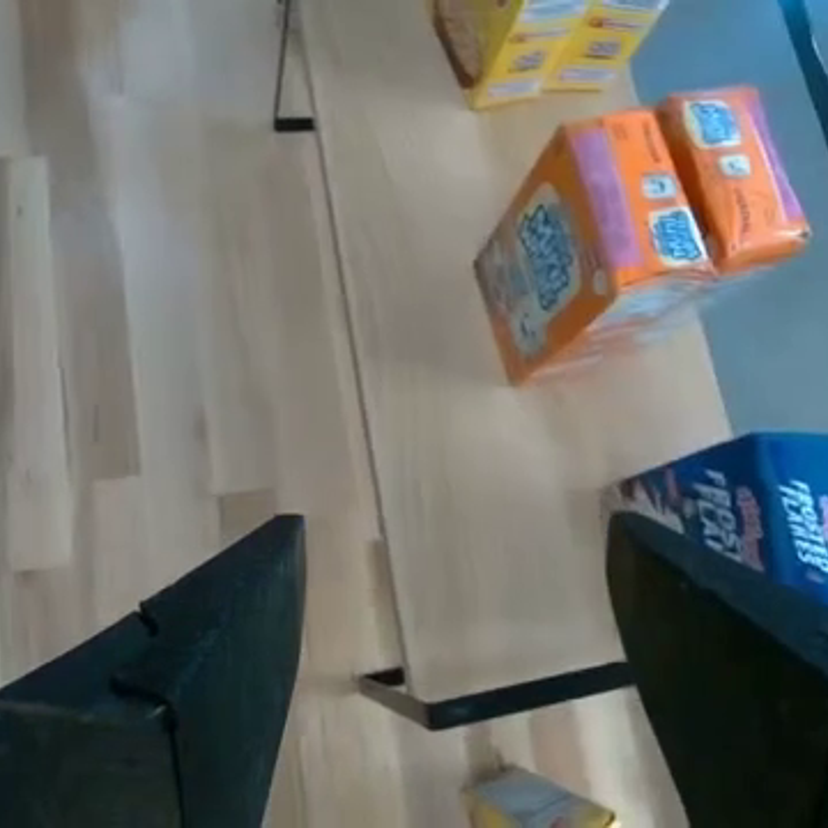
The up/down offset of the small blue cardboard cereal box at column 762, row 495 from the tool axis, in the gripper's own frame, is 0.063 m down.
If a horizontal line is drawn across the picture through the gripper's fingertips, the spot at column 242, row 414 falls above it.
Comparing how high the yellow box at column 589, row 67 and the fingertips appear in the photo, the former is higher.
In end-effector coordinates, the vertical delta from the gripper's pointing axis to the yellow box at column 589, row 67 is 0.091 m up.
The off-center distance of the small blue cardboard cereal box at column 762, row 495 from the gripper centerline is 0.118 m to the right.
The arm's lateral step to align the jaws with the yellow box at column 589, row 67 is 0.097 m to the right.
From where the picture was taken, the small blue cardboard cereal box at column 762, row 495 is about 0.261 m away.
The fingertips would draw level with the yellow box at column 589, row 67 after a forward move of 0.361 m.
